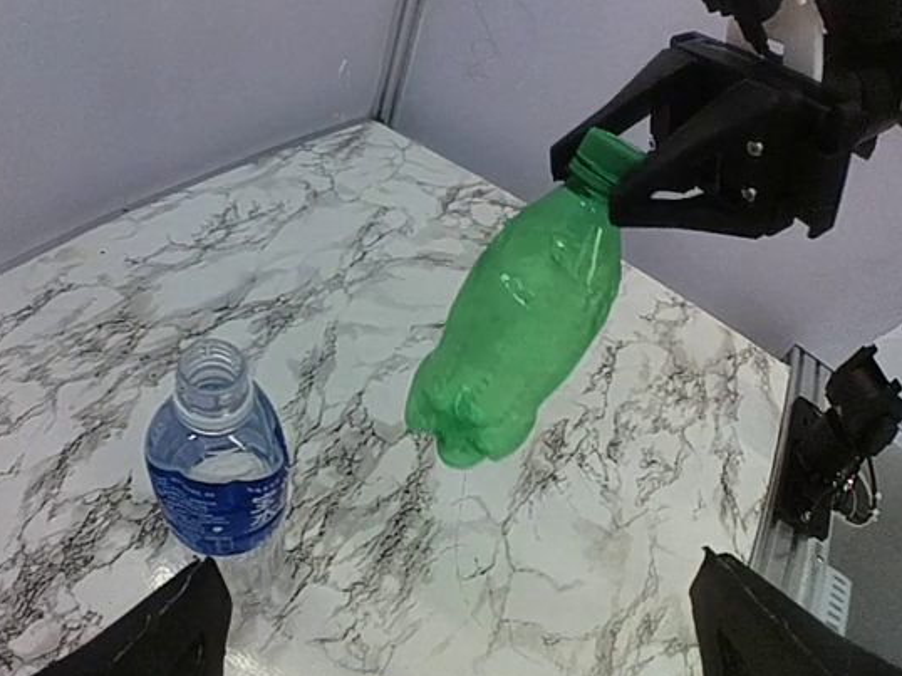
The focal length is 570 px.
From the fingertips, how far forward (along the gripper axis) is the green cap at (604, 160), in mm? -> 140 mm or so.
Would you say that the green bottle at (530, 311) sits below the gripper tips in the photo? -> No.
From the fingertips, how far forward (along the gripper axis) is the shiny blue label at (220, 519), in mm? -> 94 mm or so.
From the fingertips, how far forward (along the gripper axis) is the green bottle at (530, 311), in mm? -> 134 mm or so.
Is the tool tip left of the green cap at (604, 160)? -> Yes
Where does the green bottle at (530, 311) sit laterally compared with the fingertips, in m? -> About 0.027 m to the right.
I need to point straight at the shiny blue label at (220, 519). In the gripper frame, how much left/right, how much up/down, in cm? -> Aligning the claw with the shiny blue label at (220, 519) in the gripper's frame takes 10.1 cm to the left and 8.4 cm down.
